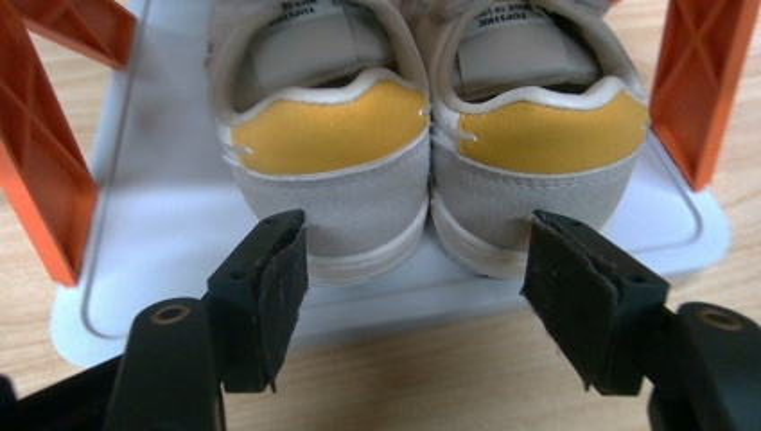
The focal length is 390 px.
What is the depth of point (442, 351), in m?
0.135
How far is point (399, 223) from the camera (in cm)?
11.0
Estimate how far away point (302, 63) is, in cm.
11.2
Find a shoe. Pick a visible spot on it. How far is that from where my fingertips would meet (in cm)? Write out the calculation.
Where the fingertips would meet: at (413, 241), depth ≈ 11.4 cm
Shoe: at (314, 70), depth ≈ 11.2 cm
Ahead = object depth - fingertip depth = 11.2 - 11.4 = -0.2 cm
Right of the fingertips ≈ -2.8 cm
Down from the fingertips ≈ -4.9 cm
Distance = √(ahead² + right² + down²) = √((-0.2)² + (-2.8)² + (-4.9)²) = 5.6 cm
